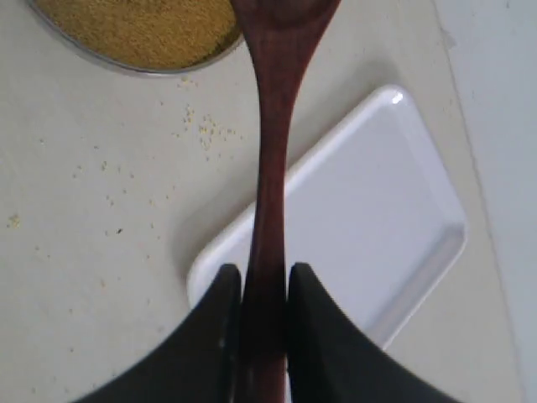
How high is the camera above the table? 0.282 m
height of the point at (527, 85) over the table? 0.072 m
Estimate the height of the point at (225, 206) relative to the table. 0.000 m
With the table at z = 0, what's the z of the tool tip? 0.180 m
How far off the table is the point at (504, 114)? 0.045 m
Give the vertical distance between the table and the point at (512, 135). 0.049 m
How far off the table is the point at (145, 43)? 0.041 m
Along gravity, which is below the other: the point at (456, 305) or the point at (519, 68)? the point at (456, 305)
